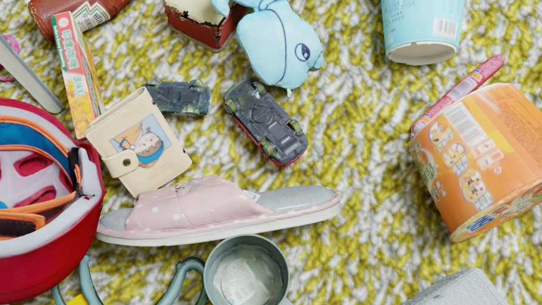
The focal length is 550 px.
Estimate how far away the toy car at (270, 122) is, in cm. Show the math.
Edges: (233, 85), (299, 158)
True span: about 11.4 cm
Apparent span = sqrt((299 - 233)^2 + (158 - 85)^2) = 98 px
Depth = focal length * true span / apparent span = 550 * 11.4 / 98 = 64.0 cm
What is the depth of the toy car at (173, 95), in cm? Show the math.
Edges: (148, 90), (211, 92)
True span: about 7.6 cm
Apparent span = sqrt((211 - 148)^2 + (92 - 90)^2) = 63 px
Depth = focal length * true span / apparent span = 550 * 7.6 / 63 = 66.3 cm
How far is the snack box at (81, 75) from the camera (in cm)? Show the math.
Edges: (57, 13), (83, 138)
True span: about 15.2 cm
Apparent span = sqrt((83 - 57)^2 + (138 - 13)^2) = 128 px
Depth = focal length * true span / apparent span = 550 * 15.2 / 128 = 65.3 cm
